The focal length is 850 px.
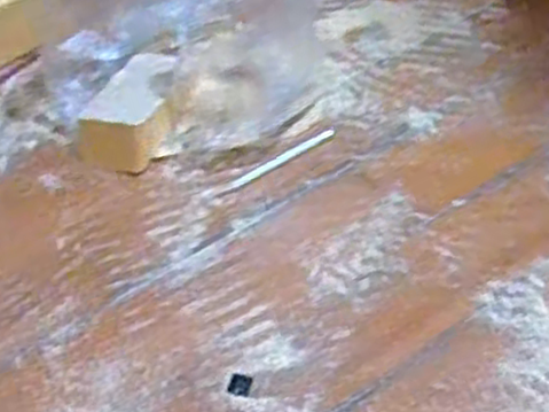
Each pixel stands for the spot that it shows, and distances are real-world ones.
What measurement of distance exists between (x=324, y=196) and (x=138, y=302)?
179 millimetres

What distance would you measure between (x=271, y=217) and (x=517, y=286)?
0.669 feet

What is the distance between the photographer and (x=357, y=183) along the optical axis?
2.367ft

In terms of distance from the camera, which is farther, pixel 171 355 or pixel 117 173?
pixel 117 173

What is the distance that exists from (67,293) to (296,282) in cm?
18.3

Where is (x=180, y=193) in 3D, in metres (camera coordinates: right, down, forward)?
(-0.080, -0.011, 0.725)

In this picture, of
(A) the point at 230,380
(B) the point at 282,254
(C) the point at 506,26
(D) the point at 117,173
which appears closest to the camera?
(A) the point at 230,380

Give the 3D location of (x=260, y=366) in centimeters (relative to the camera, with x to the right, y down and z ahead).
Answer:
(-1.0, 11.6, 61.0)

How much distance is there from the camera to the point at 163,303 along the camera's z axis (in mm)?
656

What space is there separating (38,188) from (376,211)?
11.64 inches

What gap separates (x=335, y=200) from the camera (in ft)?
2.331

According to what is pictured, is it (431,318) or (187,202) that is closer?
(431,318)

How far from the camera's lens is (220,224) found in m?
0.702

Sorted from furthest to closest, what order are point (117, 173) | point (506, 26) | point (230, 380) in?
point (506, 26), point (117, 173), point (230, 380)

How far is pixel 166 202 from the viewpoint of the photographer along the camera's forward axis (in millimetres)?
719

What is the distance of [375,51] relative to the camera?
2.740 feet

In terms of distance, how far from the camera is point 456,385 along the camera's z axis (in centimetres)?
59.0

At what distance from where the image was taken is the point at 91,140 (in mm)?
755

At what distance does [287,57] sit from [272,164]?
113 mm

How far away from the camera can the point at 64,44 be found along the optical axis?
83.4 cm

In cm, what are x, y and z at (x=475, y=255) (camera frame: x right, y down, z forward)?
(15.6, 3.8, 65.8)

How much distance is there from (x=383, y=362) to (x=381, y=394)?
2.6 centimetres

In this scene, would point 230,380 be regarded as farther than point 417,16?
No
